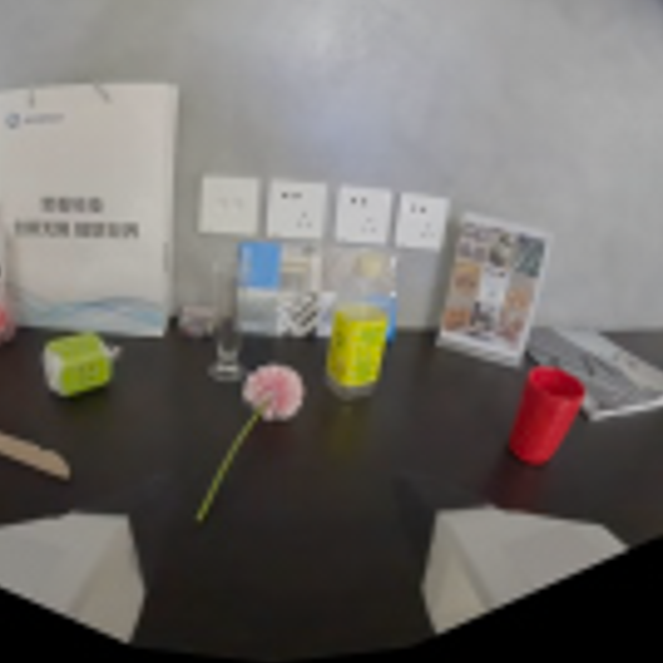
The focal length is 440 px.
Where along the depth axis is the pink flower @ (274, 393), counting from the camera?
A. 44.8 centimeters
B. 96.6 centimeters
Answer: A. 44.8 centimeters
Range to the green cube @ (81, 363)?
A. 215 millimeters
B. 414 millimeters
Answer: B. 414 millimeters
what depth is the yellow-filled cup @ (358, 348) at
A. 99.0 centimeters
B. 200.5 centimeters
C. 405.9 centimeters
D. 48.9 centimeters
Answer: D. 48.9 centimeters
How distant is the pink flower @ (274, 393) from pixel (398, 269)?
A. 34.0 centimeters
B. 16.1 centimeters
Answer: A. 34.0 centimeters
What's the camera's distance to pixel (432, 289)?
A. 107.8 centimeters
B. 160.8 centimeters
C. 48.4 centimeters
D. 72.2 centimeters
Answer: D. 72.2 centimeters
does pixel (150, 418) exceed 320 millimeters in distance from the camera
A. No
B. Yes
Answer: B. Yes
